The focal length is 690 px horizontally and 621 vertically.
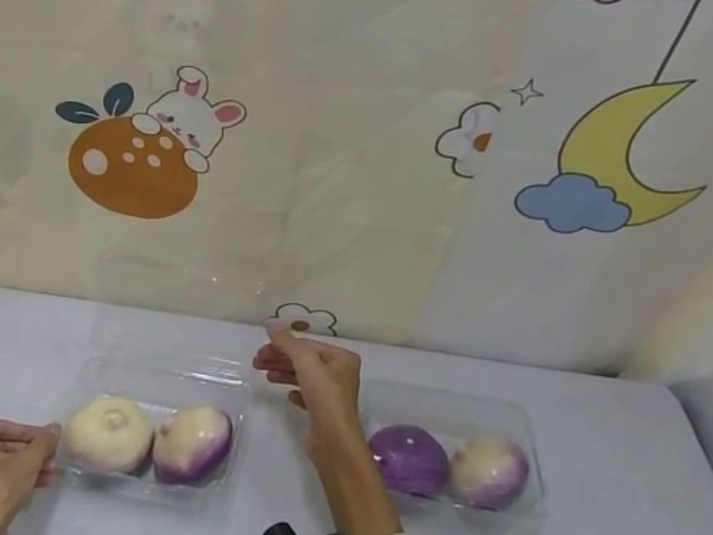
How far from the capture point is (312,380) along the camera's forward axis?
23.71 inches

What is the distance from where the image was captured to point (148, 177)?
66.1 centimetres

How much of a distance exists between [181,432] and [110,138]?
1.014ft

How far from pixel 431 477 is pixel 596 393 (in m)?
0.289

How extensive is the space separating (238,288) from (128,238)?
0.139 metres

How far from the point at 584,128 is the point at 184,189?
0.382 meters

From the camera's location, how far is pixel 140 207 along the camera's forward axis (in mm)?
687

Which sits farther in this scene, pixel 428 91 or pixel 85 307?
pixel 85 307

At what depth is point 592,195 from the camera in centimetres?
68.7

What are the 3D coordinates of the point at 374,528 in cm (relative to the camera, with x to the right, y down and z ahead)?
(1.0, 21.0, 53.8)

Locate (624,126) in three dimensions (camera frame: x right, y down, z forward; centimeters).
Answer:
(23.7, -14.2, 63.2)

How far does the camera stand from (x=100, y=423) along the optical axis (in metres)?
0.615

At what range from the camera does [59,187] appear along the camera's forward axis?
0.669 metres

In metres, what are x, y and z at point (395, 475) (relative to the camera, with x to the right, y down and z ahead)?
(0.031, 0.199, 0.638)

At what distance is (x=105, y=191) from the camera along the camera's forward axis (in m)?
0.673

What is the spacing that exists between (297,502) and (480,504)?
0.166 m

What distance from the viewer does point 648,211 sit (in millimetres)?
709

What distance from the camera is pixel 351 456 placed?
572mm

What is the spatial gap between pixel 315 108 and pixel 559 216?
27.8 cm
